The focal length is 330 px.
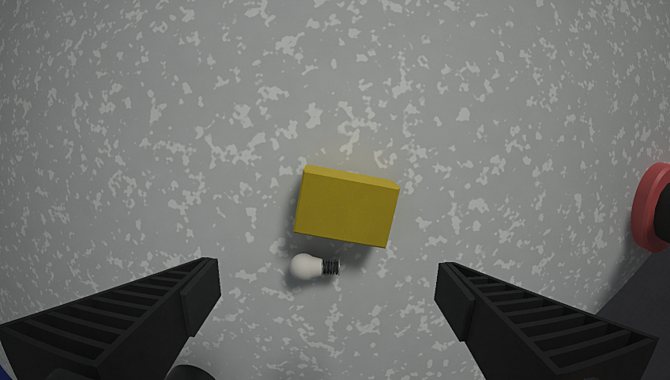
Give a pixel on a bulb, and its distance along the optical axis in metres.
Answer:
[311,267], 0.213 metres

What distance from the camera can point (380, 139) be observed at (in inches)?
8.38

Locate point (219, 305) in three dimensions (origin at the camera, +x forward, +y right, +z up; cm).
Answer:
(23.8, -9.1, -9.1)

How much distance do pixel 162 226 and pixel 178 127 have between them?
7.5 cm

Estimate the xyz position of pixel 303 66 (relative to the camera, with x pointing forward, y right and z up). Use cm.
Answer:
(20.3, -2.1, 8.0)

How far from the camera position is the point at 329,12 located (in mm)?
195

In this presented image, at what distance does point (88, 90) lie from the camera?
202mm

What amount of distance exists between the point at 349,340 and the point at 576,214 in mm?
215

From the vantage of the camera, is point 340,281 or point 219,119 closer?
point 219,119

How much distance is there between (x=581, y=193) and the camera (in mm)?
222

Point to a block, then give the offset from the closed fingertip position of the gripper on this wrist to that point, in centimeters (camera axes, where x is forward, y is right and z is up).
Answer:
[345,206], offset (8.7, 0.9, 2.1)

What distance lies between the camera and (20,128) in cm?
20.5

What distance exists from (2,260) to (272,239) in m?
0.34

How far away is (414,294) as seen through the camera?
0.24 metres

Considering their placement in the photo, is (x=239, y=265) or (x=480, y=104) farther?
(x=239, y=265)

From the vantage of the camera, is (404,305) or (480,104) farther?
(404,305)

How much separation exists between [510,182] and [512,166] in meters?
0.01

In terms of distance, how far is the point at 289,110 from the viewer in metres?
0.21

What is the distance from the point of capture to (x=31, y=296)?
0.791 feet
